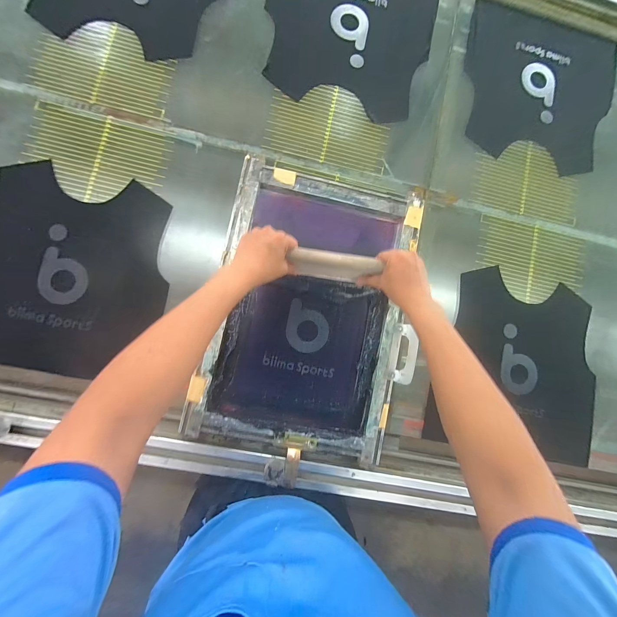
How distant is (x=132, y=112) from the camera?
0.581 metres

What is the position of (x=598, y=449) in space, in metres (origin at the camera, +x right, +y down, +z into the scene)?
(0.727, 0.354, 0.679)

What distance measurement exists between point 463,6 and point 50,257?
1122 mm

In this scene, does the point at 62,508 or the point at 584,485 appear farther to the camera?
the point at 584,485

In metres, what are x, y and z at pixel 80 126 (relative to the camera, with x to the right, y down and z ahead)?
(-0.476, -0.380, 0.564)

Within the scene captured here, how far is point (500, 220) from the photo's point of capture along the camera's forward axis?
63.9 centimetres

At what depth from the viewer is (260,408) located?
540mm

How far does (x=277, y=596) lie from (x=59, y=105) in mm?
904

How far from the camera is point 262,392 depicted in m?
0.550

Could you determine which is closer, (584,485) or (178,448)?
(178,448)

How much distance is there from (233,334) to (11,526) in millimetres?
401

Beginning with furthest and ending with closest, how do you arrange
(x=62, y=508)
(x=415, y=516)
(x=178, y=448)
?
(x=415, y=516)
(x=178, y=448)
(x=62, y=508)

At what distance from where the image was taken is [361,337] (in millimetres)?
585

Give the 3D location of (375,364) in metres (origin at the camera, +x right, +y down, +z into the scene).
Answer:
(0.141, 0.118, 0.571)

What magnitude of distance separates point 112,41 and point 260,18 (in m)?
0.330

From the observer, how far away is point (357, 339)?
58.3 cm

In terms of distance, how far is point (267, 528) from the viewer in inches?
13.46

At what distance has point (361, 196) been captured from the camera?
58.0 cm

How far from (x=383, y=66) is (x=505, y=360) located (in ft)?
2.436

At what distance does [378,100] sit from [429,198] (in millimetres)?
268

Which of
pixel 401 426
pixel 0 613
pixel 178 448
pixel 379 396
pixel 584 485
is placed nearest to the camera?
pixel 0 613

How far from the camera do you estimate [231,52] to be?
0.619 m

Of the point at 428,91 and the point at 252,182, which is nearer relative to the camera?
the point at 252,182
